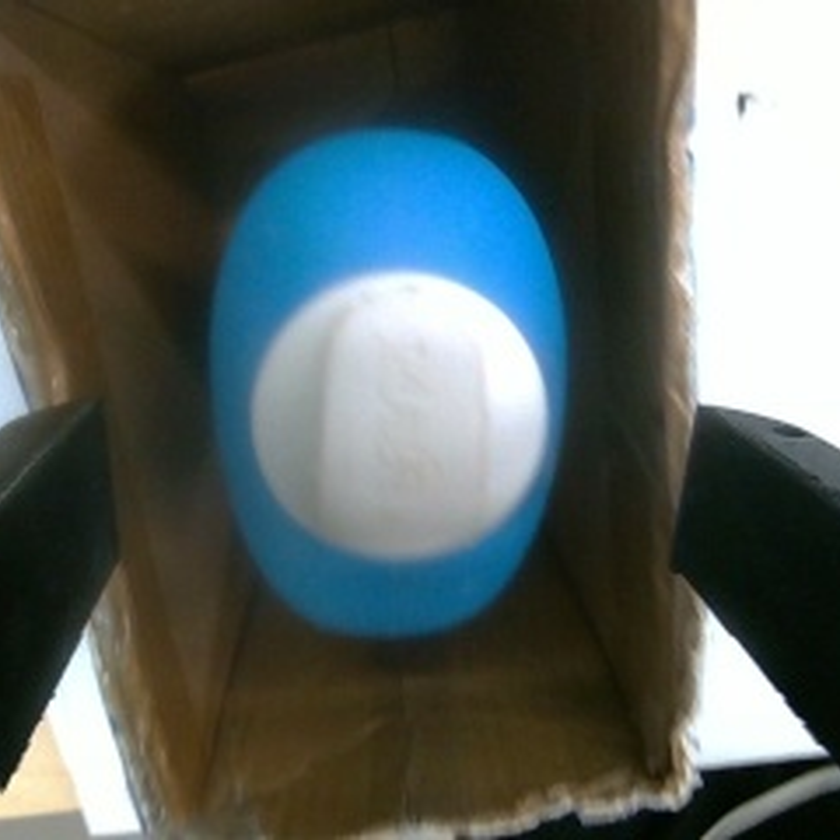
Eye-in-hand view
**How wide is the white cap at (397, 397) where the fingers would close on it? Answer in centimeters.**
Approx. 3.2 cm.

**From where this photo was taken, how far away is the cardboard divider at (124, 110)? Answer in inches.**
Approx. 6.7 in.

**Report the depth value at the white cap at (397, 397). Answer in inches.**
Approx. 3.2 in.

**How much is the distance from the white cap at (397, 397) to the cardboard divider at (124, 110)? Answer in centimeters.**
Approx. 12.4 cm.

